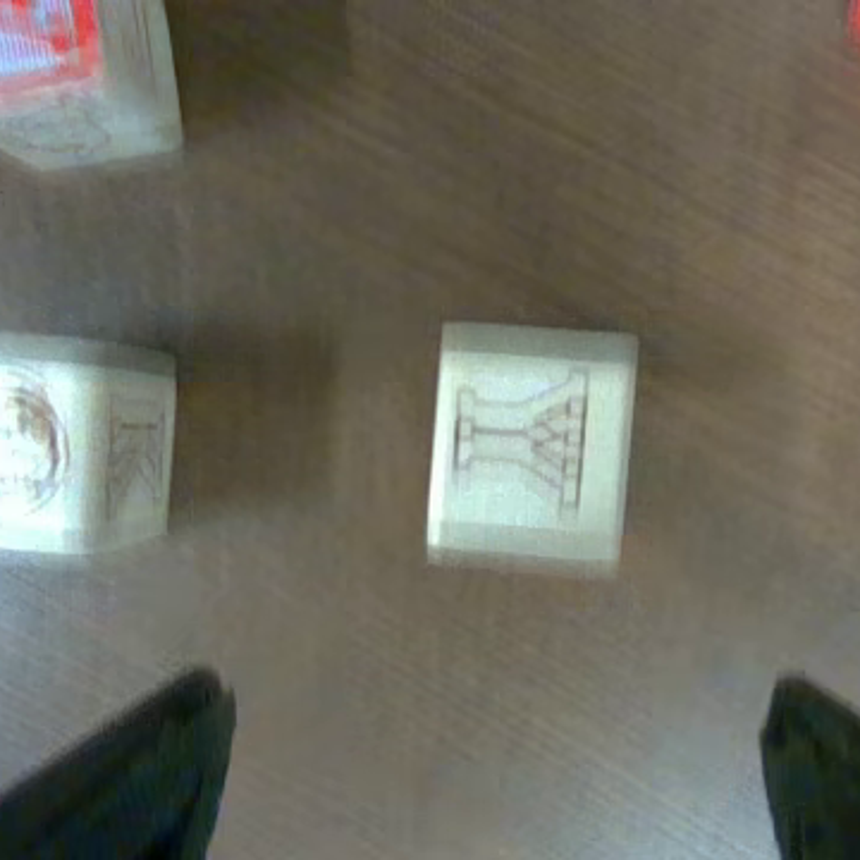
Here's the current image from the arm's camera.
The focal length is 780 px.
Q: The gripper tips — how far from the block near (46, 443)? Round it.
A: 8 centimeters
